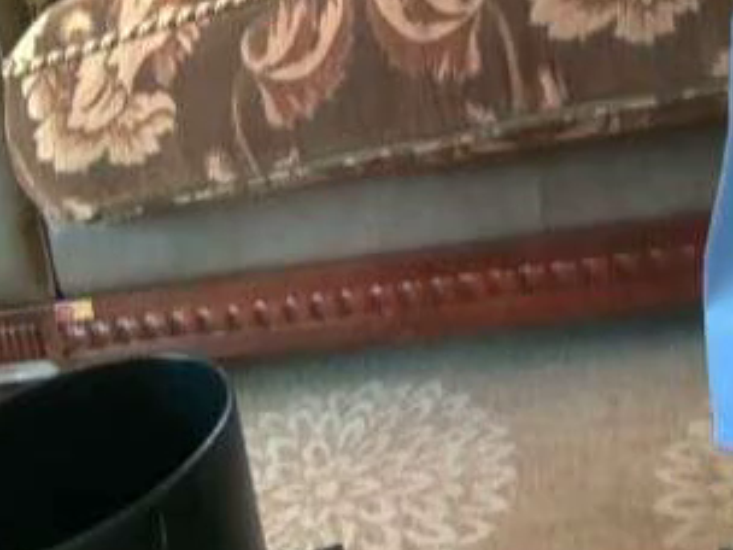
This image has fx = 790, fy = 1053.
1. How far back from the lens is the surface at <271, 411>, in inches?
44.7 in
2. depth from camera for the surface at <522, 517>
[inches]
31.6 in
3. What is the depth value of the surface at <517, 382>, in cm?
104.2 cm
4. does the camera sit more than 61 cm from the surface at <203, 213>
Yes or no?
yes
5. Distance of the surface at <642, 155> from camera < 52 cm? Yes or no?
no
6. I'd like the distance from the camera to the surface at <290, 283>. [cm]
105.3 cm
